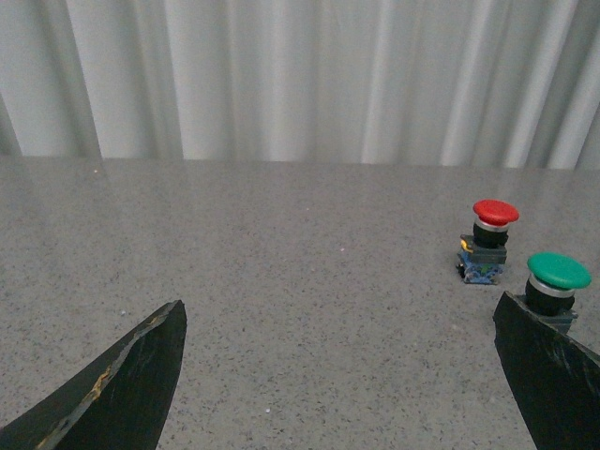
**Question:** How far apart are the jaw tips and the green-capped button at pixel column 559, row 271? A rough figure will do.
**Answer:** 9 inches

**Question:** Tell me how far into the scene the red-capped button at pixel column 497, row 213 sits, measured from the camera. A rough figure will do.
**Answer:** 13 inches

**Question:** How much left-right adjustment before the fingers are lined up with the red-capped button at pixel column 497, row 213? A rough figure will do.
**Answer:** Right by 6 inches

